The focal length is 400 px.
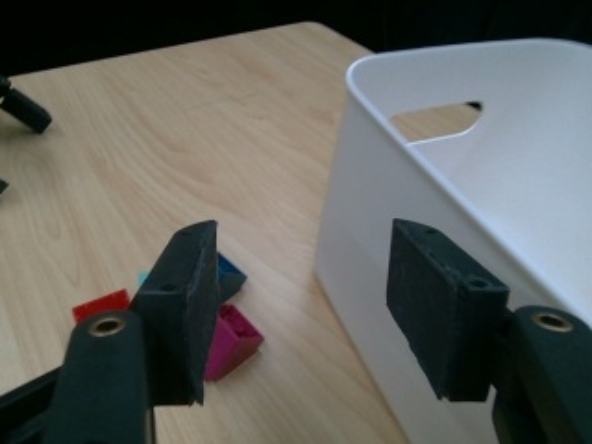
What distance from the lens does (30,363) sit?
0.716ft

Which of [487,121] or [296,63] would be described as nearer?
[487,121]

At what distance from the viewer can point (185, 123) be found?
1.329 ft

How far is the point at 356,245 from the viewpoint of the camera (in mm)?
212

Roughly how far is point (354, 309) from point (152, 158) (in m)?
0.234

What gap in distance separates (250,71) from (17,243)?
33.5 centimetres

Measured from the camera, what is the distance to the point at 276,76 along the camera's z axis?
0.499m

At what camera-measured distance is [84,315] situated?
0.222m

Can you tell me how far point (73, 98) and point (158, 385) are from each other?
43.0 cm

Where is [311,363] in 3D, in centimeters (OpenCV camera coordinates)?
(0.9, 8.6, 24.3)

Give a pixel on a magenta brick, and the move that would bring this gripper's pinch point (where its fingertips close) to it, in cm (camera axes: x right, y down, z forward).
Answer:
(230, 341), offset (-3.7, 5.5, 10.1)

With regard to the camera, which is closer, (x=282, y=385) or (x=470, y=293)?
(x=470, y=293)

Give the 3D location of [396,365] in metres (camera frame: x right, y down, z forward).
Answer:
(0.050, 0.071, 0.203)

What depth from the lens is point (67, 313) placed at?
24.3 centimetres

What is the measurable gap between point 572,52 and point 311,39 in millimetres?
404

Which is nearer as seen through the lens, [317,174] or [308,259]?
[308,259]

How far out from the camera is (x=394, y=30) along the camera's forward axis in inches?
57.74

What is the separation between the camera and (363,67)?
0.203 m

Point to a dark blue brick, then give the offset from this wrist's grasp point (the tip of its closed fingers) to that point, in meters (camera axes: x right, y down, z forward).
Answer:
(230, 276), offset (-0.044, 0.026, 0.140)
